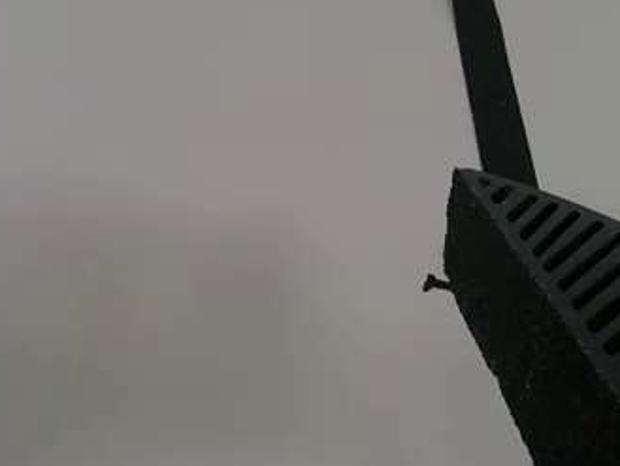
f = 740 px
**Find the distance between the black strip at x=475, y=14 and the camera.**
16.4 inches

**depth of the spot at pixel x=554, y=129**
14.6 inches

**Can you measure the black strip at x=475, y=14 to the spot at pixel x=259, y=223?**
7.4 inches

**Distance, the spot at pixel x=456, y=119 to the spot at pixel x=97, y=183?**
7.0 inches

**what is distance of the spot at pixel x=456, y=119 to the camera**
14.6 inches

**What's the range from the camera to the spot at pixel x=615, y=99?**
15.1 inches

